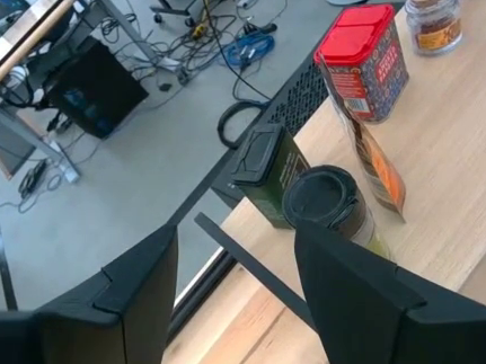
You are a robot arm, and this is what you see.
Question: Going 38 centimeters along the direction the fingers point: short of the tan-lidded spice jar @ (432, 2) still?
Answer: no

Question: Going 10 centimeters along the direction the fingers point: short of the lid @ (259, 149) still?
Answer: yes

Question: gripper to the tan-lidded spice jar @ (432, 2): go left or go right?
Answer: The tan-lidded spice jar @ (432, 2)? right.

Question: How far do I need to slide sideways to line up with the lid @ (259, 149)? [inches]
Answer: About 1.2 inches to the right.

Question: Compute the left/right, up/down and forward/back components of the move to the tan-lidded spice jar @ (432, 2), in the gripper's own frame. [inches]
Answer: The gripper should go 7.2 inches to the right, 3.6 inches up and 9.7 inches forward.

